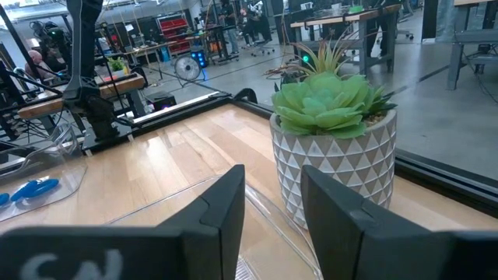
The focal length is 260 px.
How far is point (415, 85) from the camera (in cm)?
284.5
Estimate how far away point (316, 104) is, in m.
0.23
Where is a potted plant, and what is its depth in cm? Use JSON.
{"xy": [332, 120], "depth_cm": 21.0}
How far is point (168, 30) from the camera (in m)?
4.05
